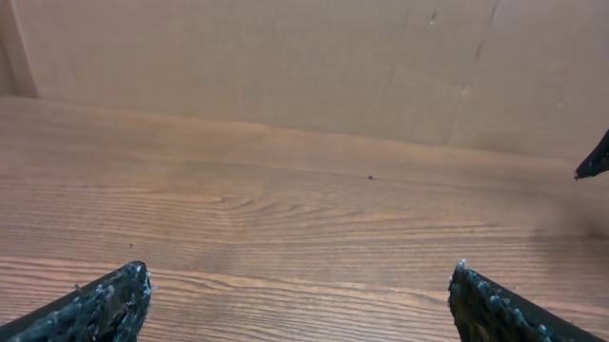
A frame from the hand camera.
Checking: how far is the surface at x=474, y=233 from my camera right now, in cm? 39.3 cm.
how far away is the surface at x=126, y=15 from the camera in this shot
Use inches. 20.9 in.
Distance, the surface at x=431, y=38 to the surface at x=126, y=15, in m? 0.535 m.
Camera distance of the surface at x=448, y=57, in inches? 22.0 in.
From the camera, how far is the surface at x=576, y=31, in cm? 53.6 cm.
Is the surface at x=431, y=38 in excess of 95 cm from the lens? Nope.
